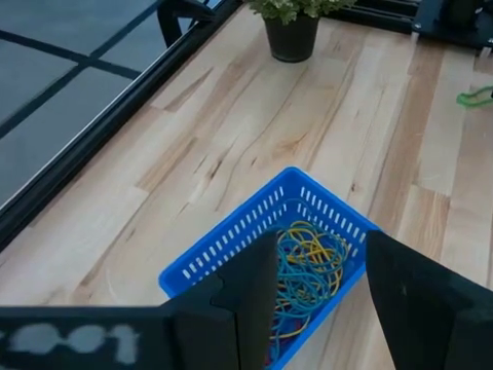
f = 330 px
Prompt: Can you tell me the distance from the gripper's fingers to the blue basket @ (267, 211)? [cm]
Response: 21.2 centimeters away.

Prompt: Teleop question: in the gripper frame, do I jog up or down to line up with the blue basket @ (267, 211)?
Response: It's down.

